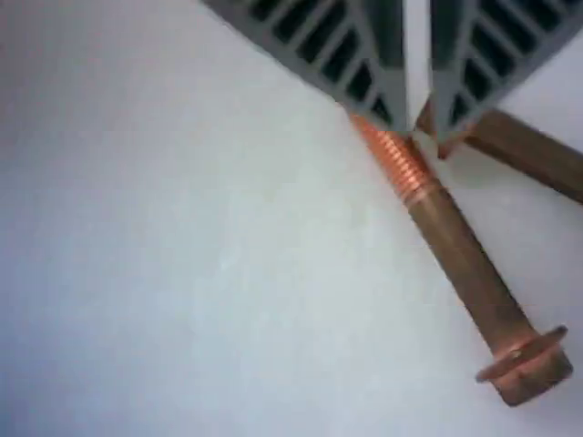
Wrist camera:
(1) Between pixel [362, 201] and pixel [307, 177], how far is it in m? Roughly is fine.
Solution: 0.03
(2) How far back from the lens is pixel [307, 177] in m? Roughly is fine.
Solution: 0.22
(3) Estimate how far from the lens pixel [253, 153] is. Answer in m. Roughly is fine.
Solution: 0.22
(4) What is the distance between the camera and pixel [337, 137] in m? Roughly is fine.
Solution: 0.22
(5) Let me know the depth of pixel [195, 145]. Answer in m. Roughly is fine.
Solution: 0.22
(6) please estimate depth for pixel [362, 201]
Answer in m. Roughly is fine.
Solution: 0.22
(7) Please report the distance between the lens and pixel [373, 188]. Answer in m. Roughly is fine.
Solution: 0.22
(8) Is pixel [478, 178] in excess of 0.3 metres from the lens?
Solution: no
